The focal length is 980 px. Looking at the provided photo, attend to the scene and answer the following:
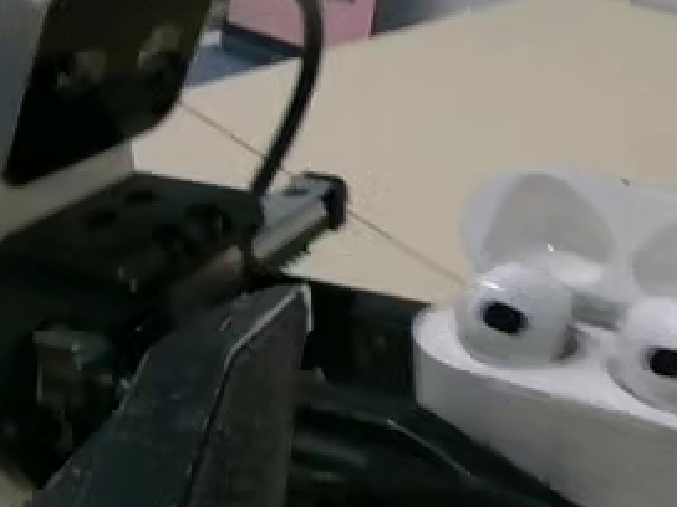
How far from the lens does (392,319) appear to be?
0.163m

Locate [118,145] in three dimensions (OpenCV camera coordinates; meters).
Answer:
(-0.038, -0.019, 0.177)

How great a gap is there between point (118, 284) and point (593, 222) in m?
0.073

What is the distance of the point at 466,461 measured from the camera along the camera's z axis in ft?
0.445

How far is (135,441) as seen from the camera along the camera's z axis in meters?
0.073

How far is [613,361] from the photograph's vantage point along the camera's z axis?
5.06 inches

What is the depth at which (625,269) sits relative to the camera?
0.463 ft

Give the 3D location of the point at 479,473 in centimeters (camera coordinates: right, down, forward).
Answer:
(2.0, 3.0, 13.4)

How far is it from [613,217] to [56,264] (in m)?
0.086

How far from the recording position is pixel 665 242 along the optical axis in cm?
13.9

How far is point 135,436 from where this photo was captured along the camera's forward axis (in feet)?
0.242

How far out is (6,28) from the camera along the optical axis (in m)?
0.135

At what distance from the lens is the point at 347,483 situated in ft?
0.451

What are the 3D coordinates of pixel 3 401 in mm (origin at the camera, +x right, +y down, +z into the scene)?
(-52, 23, 163)
